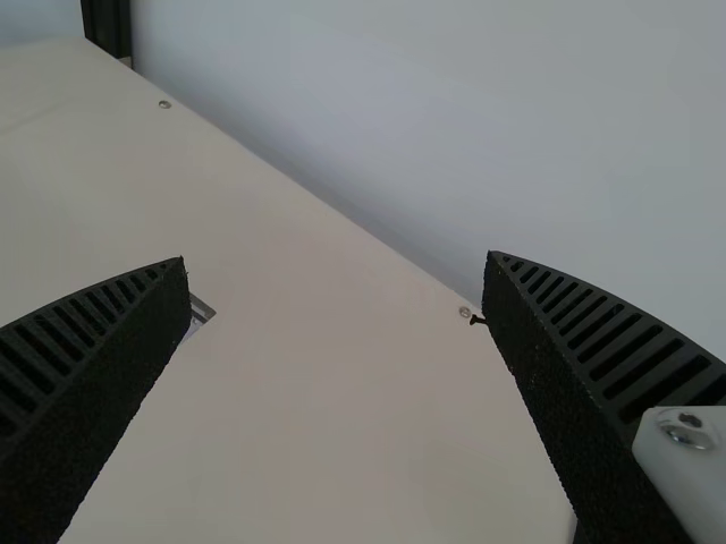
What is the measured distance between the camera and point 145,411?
324 millimetres

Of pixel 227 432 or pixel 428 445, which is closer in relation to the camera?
pixel 227 432

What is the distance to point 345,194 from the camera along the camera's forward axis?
1.814 ft

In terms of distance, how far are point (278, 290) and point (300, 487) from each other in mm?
178

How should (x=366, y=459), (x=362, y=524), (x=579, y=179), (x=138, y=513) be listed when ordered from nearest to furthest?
(x=138, y=513), (x=362, y=524), (x=366, y=459), (x=579, y=179)

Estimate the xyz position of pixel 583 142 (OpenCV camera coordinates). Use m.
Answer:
(0.193, -0.114, 0.389)

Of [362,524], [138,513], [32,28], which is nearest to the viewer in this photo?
[138,513]

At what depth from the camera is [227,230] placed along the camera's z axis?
45.3cm

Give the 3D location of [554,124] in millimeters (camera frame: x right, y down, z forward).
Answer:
(169, -131, 393)

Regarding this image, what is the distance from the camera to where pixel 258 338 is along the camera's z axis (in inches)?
15.32

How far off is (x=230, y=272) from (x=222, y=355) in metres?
0.088

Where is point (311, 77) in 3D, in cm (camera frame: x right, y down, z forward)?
(-5.8, -21.6, 49.4)

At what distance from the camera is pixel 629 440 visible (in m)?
0.062

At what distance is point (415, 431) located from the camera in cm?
38.2

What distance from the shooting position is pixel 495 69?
393 millimetres

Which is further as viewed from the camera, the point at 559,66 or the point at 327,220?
the point at 327,220

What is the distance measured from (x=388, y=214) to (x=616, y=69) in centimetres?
27.0

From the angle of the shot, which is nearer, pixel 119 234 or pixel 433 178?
pixel 119 234

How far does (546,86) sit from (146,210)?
38.9 centimetres

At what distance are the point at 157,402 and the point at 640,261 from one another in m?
0.443

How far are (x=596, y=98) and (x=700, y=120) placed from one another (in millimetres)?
77

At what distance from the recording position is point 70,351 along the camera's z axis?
3.17 inches

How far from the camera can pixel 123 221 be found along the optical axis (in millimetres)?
423
